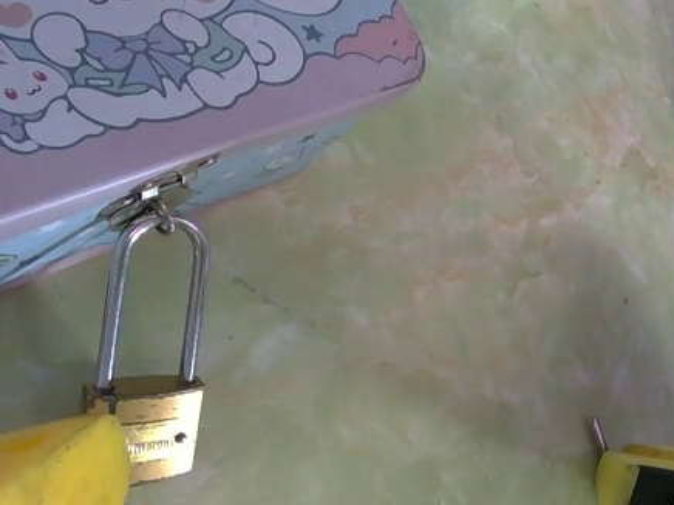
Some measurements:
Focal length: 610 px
The padlock seen at (150, 383) sits 10.1 cm from the gripper's fingertips.
To center on the tin seen at (112, 36), the arm must translate left.
From the wrist cam's viewpoint, getting the tool on the tin seen at (112, 36) means going up.
Ignoring sideways offset, the tin seen at (112, 36) is ahead of the fingertips along the gripper's axis by 6.1 cm.
